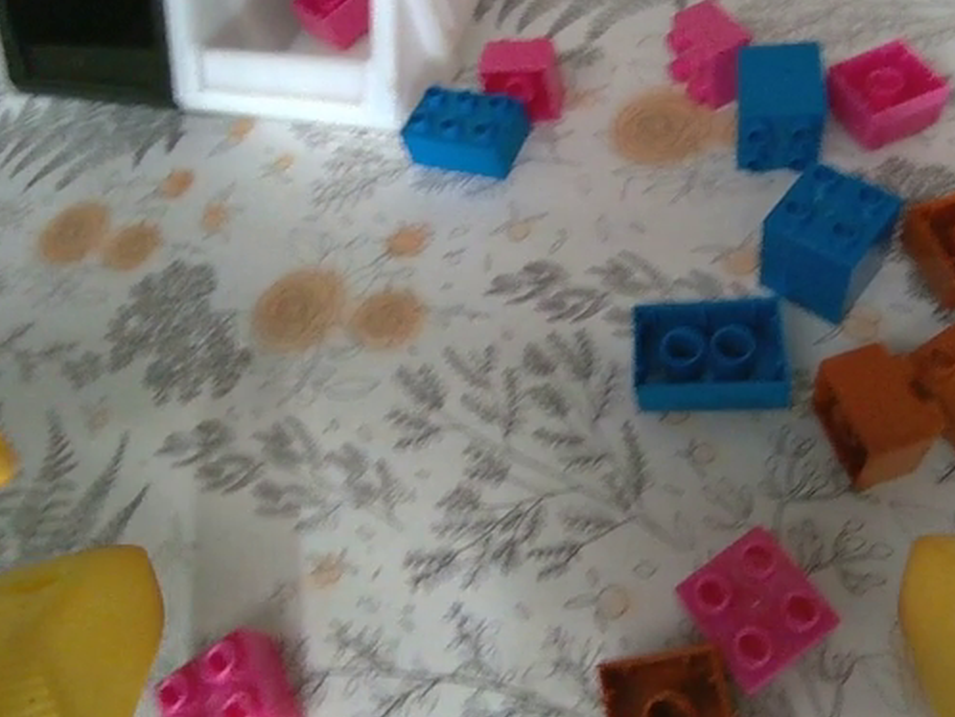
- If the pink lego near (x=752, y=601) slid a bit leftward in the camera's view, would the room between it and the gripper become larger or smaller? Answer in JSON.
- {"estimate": "smaller"}
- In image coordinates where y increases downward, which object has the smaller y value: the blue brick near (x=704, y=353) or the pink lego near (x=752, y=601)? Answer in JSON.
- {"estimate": "the blue brick"}
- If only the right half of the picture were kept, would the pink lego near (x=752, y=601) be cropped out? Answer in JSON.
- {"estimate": "no"}
